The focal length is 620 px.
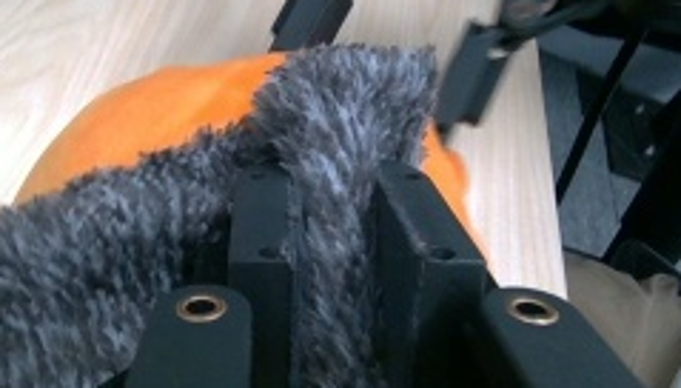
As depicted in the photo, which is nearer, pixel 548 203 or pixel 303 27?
pixel 303 27

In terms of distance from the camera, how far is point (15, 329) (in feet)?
0.288

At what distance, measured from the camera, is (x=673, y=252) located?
21.70 inches

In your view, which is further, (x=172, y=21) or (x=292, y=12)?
(x=172, y=21)

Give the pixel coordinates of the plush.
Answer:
(141, 118)

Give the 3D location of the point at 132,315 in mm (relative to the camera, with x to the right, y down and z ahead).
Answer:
(-32, 18, 92)

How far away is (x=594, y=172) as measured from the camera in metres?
1.371

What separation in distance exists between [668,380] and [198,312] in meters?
0.367

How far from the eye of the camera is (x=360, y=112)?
0.349 ft

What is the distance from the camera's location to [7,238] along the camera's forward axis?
0.292ft

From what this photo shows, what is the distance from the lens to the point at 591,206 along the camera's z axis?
130.4cm

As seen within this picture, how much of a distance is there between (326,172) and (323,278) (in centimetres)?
1.7

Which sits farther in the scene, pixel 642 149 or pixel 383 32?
pixel 642 149

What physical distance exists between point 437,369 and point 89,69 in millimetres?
234

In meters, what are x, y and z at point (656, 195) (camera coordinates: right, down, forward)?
(0.252, 0.000, 0.525)

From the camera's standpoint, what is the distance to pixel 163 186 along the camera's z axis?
95 mm

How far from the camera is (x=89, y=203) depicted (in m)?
0.092

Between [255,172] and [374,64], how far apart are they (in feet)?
0.110

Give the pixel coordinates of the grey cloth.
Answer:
[27, 309]
